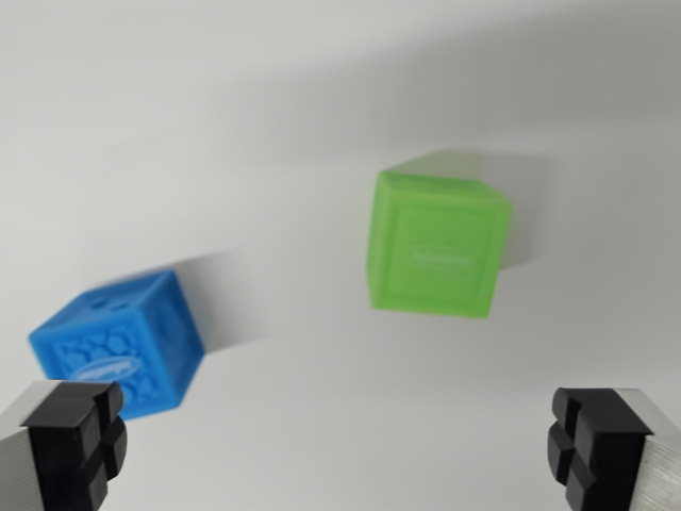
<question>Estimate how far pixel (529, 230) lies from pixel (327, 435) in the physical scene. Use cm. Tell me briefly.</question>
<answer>The distance of pixel (327, 435) from pixel (529, 230) is about 16.6 cm.</answer>
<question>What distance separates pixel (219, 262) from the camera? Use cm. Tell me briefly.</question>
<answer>The depth of pixel (219, 262) is 29.0 cm.</answer>
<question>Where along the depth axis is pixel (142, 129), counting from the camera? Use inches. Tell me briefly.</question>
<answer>The camera is separated from pixel (142, 129) by 10.6 in.</answer>
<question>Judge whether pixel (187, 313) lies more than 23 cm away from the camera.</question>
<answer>yep</answer>
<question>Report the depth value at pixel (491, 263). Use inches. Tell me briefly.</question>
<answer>The distance between the lens and pixel (491, 263) is 9.3 in.</answer>
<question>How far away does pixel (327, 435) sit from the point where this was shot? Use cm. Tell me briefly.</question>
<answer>The depth of pixel (327, 435) is 32.2 cm.</answer>
